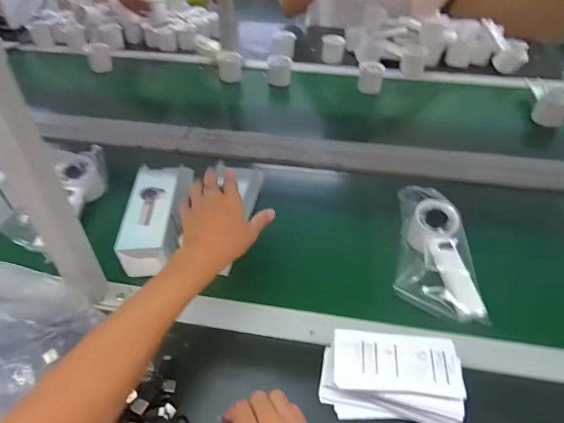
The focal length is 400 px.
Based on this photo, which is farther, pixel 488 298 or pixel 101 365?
pixel 488 298

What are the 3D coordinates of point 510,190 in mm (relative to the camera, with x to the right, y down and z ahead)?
(392, -36, 686)

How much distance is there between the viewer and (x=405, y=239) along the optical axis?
0.561 meters

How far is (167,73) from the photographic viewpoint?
48.53 inches

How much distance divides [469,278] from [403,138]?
0.991m

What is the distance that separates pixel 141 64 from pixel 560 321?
1187mm

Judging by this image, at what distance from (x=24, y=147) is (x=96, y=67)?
76.5 cm

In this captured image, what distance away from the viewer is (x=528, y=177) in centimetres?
69.9

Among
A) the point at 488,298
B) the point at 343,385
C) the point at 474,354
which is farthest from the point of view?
the point at 488,298

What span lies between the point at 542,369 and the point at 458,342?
10.3cm

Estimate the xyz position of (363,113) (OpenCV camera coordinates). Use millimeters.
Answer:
(294, -358, 1447)

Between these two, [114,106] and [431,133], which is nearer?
[114,106]

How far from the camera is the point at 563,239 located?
60.7cm

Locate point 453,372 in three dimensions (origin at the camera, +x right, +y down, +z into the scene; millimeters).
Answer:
(167, 157, 394)

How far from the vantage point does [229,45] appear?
3.334 ft

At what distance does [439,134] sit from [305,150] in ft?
2.295

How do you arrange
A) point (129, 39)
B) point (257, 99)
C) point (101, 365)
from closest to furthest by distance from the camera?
point (101, 365)
point (257, 99)
point (129, 39)

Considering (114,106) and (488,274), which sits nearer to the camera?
(488,274)

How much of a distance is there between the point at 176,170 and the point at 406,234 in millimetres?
361

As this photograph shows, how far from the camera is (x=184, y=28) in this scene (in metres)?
1.122

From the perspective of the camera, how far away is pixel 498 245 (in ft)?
2.136

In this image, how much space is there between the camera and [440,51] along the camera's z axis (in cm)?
105.3

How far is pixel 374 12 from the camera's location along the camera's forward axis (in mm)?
1119
